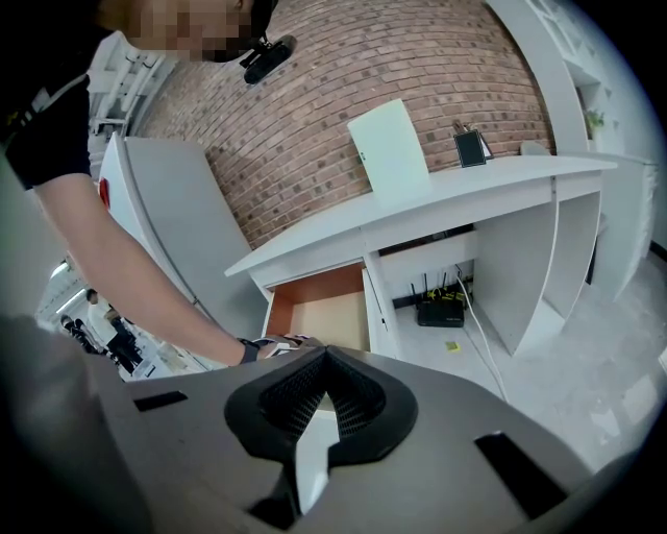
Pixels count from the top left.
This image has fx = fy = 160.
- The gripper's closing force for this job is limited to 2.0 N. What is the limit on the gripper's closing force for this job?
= The closing force is limited to 2.0 N.
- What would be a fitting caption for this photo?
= A person reaches toward a white desk in a room with a brick-patterned wall.
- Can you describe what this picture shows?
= A wide-angle view shows a person's arm reaching toward an open drawer in a white desk, with a black antenna-topped device beneath the desk and a brick-patterned wall behind it.
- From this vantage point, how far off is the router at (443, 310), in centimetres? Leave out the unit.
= 75.5
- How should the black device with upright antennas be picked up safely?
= Grip it by its flat body rather than its antennas, and take care not to tug any cable.
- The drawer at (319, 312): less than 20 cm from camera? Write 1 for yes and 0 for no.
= 0
